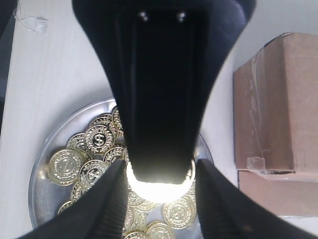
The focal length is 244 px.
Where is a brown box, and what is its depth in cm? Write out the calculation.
Location: (278, 99)
Edge pixels: (275, 38), (275, 174)
Size in pixels = 174 - 38 = 136 px
Physical size ≈ 13.7 cm
Depth = focal length * physical size / size in pixels = 244 * 13.7 / 136 = 24.6 cm
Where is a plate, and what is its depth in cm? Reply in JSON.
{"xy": [43, 170], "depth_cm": 26.1}
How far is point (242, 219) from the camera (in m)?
0.069
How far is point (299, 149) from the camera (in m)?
0.219
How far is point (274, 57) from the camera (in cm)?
25.2
